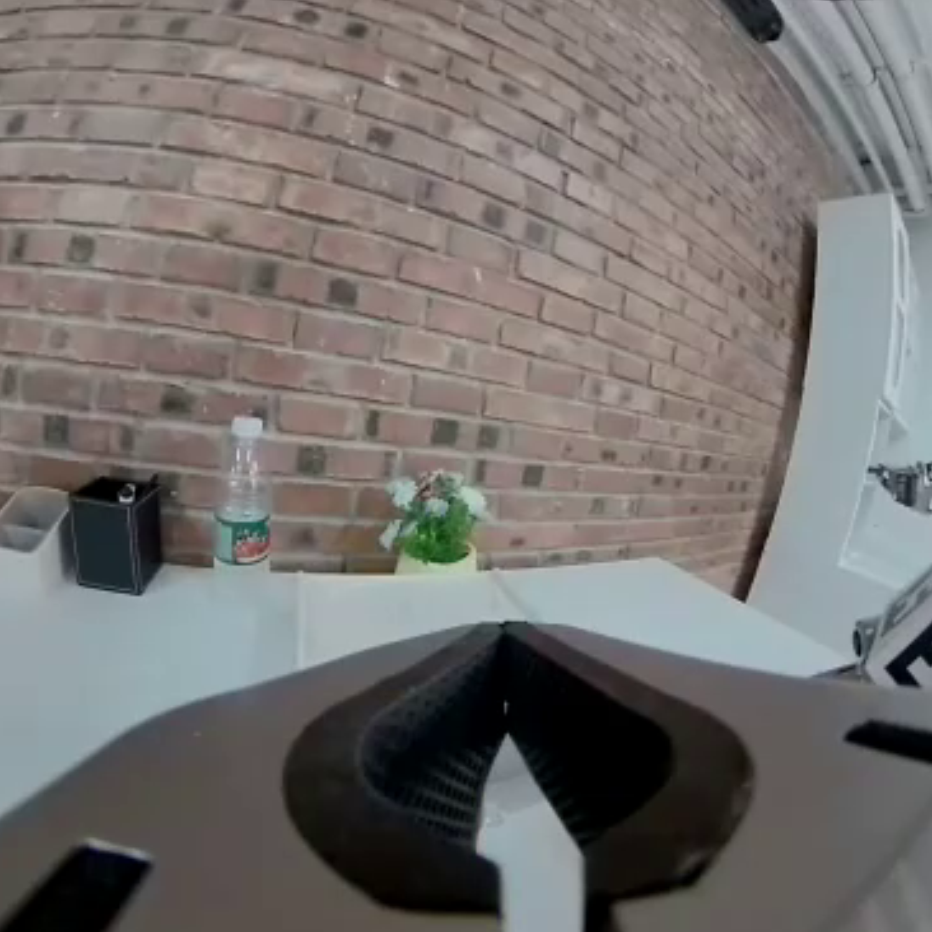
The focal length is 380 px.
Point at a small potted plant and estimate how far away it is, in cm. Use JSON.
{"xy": [439, 508], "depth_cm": 48.0}
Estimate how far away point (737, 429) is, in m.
0.95
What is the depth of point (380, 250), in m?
0.50
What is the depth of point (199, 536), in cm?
44.3
